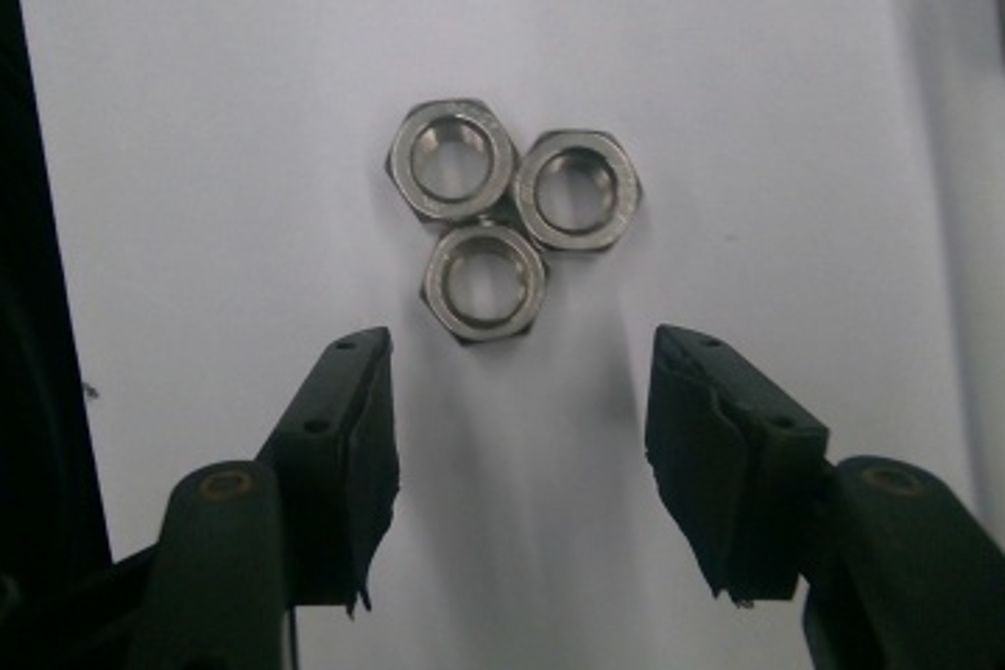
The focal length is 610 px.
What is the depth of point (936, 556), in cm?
5.4
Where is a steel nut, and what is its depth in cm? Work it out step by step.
Position in the image: (439, 121)
Edge pixels: (416, 107), (486, 211)
Size in pixels = √((486 - 416)² + (211 - 107)²) = 125 px
Real size ≈ 2.2 cm
Depth = focal length × real size / size in pixels = 610 × 2.2 / 125 = 10.7 cm
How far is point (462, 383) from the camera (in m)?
0.117
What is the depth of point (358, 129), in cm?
11.6
